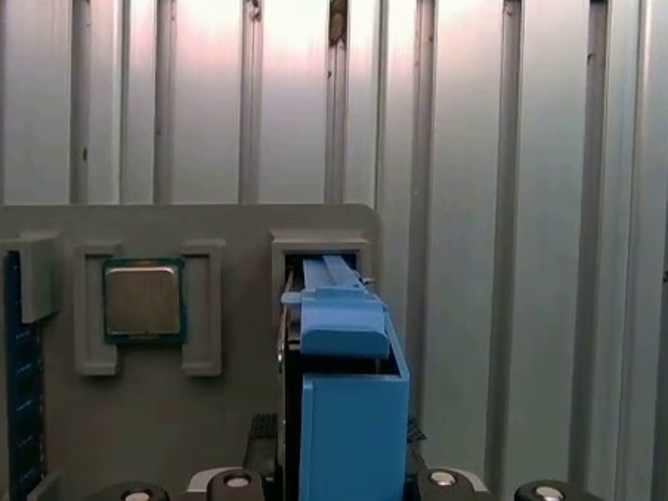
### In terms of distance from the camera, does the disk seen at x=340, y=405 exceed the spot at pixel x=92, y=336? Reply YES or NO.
NO

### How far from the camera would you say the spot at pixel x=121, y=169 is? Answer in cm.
27 cm

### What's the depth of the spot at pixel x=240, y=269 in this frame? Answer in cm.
26 cm

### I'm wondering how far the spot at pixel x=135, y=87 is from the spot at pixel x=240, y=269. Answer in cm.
10 cm

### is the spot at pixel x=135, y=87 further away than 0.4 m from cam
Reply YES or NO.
NO

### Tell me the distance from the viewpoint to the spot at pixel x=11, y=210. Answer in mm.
258 mm

